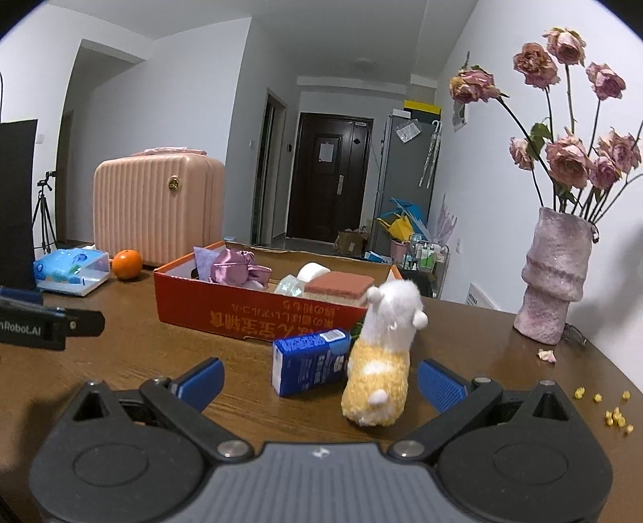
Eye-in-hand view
How should the red cardboard box at (228, 311) be displaced, using the camera's left/right, up/down and forward/back directions, so that it sits where the blue tissue pack at (309, 360) is?

right 0.099 m / down 0.038 m / back 0.078 m

Does the plush alpaca measure over 0.08 m across? Answer yes or no.

no

To get the plush alpaca onto the red cardboard box at (228, 311), is the required image direction down or up?

up

which way does the red cardboard box at (228, 311) need to move to get to the plush alpaca? left or right?

right

Which way, closer to the camera or farther from it, must the red cardboard box at (228, 311) be carried to arrive at the plush alpaca?

closer

